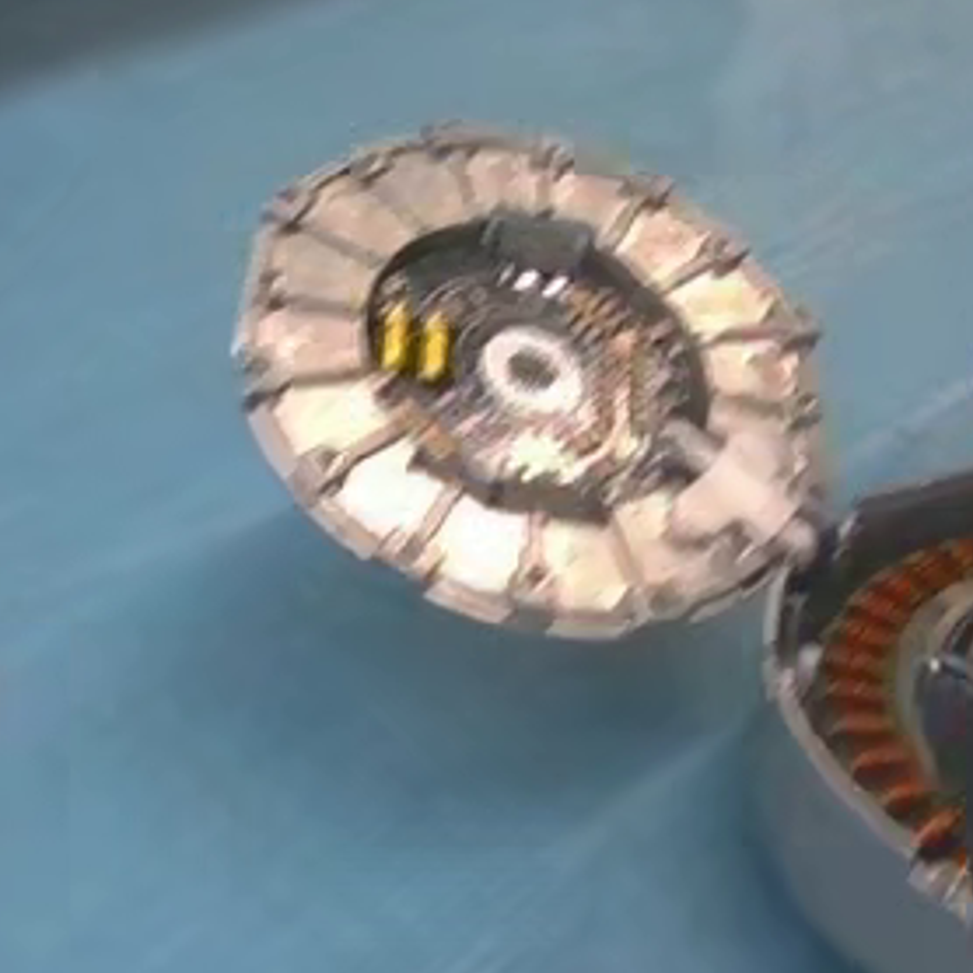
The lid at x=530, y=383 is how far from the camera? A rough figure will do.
roughly 8 in
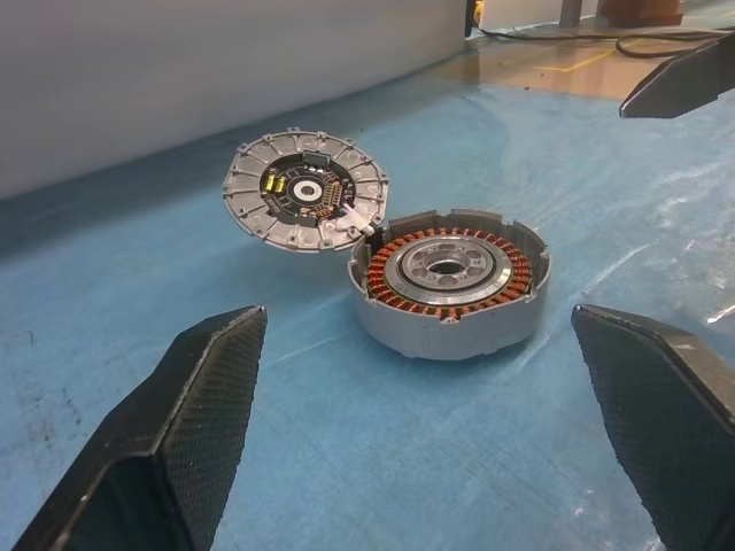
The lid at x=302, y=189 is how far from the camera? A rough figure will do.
roughly 10 in
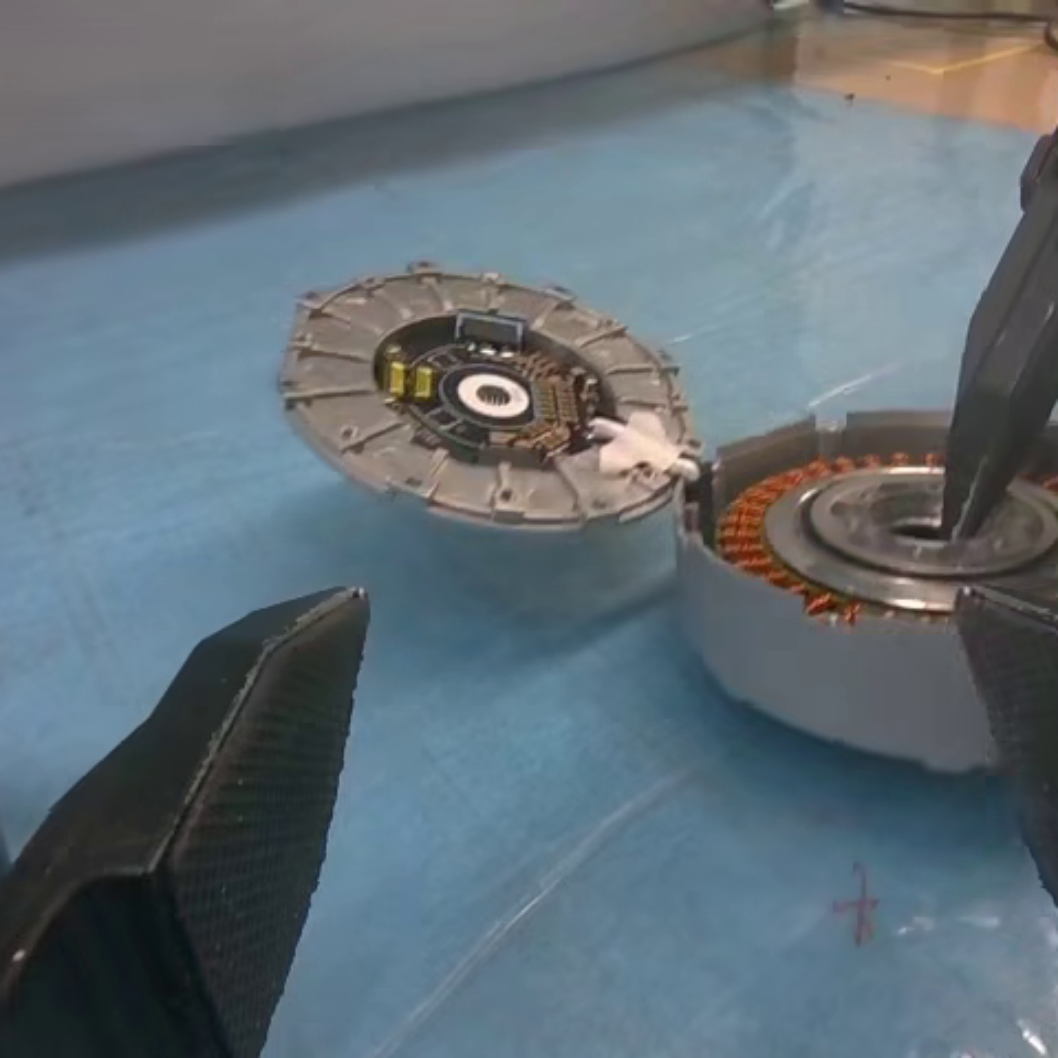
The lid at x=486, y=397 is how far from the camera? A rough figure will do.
roughly 7 in
